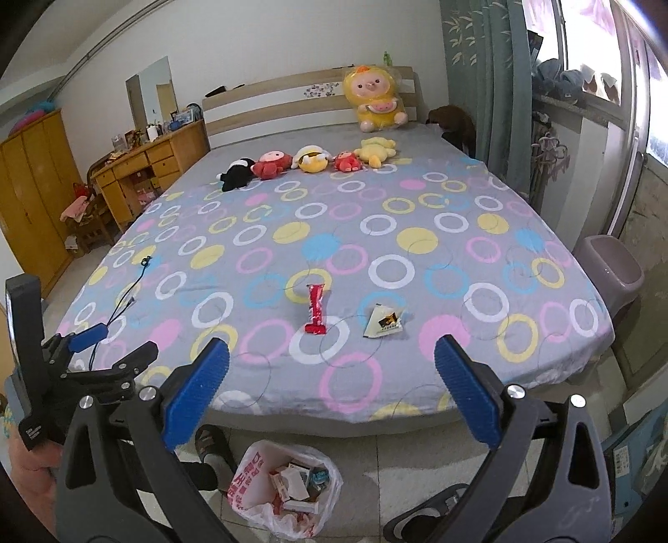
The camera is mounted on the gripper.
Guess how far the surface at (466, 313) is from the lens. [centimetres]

45.1cm

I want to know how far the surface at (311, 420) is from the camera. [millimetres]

394mm

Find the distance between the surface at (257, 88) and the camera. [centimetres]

163.3cm

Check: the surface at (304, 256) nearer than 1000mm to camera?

yes

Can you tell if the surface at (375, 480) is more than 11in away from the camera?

yes

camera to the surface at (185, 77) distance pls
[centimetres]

153.5cm

